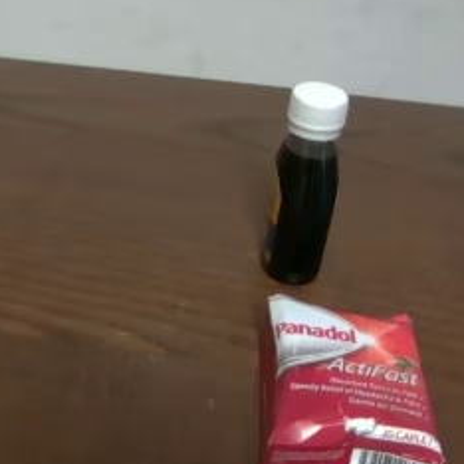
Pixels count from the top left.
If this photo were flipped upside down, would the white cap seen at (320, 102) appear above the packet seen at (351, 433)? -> no
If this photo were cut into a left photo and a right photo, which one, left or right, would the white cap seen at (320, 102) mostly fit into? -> right
